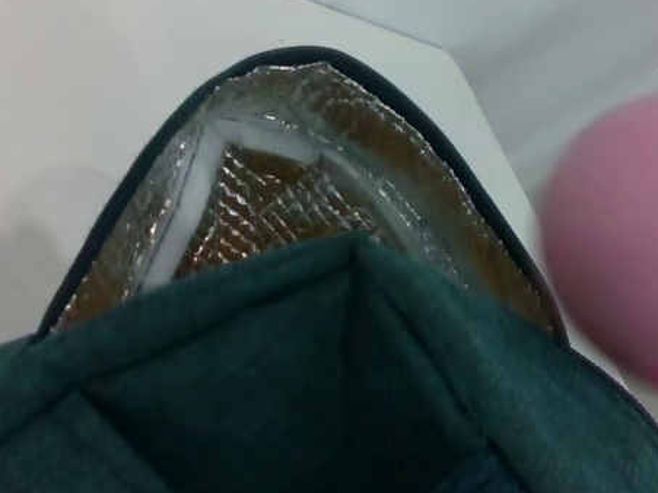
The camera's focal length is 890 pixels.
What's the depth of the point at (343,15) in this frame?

Around 70.8 centimetres.

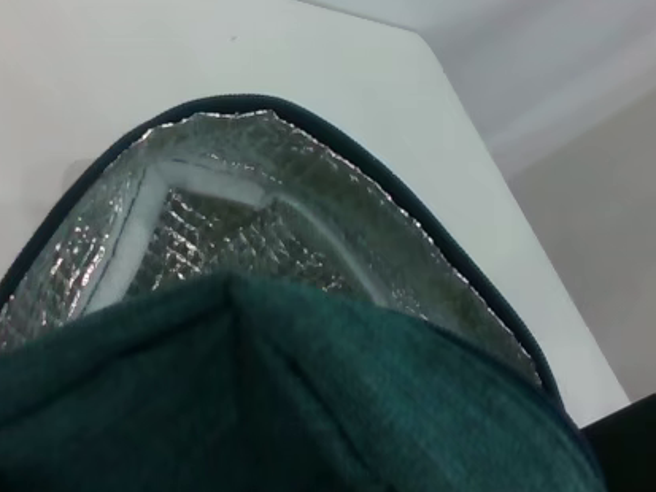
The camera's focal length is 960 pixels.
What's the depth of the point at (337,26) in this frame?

Around 74.4 centimetres.

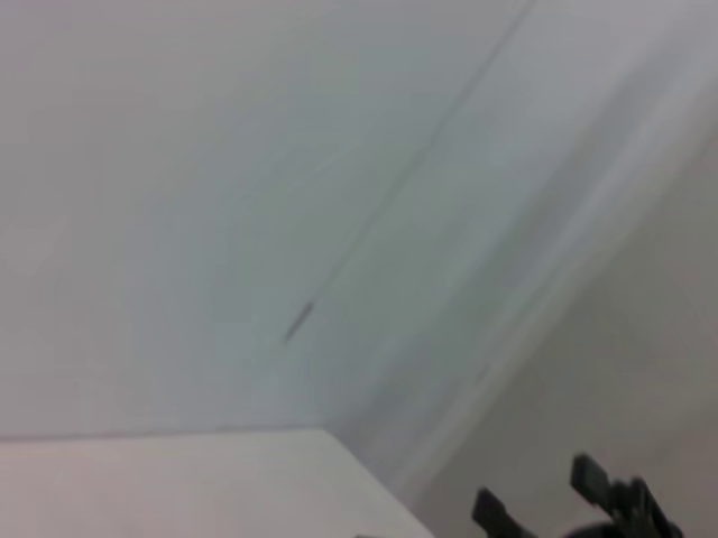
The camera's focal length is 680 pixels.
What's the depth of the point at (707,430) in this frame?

Around 138.7 centimetres.

